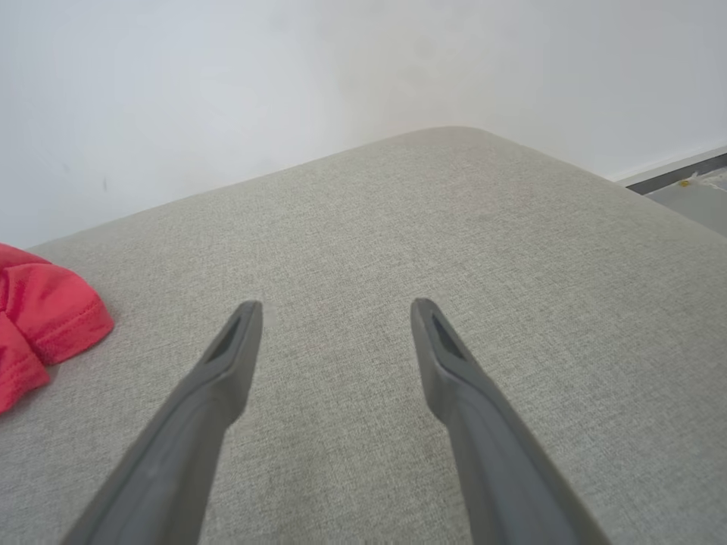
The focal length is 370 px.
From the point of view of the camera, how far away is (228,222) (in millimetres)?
309

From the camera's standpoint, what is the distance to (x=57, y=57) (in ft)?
1.403

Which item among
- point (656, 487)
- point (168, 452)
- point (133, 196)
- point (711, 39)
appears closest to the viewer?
point (168, 452)

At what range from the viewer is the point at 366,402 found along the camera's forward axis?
158 millimetres

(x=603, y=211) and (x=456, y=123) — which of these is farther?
(x=456, y=123)

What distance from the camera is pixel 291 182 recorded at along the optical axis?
14.46 inches

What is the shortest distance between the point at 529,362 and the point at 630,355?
4.4 cm

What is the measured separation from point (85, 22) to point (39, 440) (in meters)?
0.485

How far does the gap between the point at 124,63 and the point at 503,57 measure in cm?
52.7

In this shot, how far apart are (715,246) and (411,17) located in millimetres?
474

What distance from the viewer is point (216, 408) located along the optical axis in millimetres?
76

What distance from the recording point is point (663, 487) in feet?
0.392

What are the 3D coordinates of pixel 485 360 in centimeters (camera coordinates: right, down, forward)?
(5.6, 4.1, 16.8)

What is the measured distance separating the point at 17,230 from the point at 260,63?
41.3 centimetres

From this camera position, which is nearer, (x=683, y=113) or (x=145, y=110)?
(x=145, y=110)

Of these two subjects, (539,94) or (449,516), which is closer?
(449,516)

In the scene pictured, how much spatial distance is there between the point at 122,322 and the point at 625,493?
0.261 m

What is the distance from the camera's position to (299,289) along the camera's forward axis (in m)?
0.221

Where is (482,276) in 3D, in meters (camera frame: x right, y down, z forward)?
(0.068, 0.003, 0.213)

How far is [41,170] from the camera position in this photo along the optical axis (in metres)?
0.474

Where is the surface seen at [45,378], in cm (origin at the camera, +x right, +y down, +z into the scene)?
(-16.5, 5.4, 17.8)

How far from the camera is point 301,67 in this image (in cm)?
51.3

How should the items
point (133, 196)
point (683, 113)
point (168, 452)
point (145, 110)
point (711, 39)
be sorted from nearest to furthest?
1. point (168, 452)
2. point (145, 110)
3. point (133, 196)
4. point (711, 39)
5. point (683, 113)
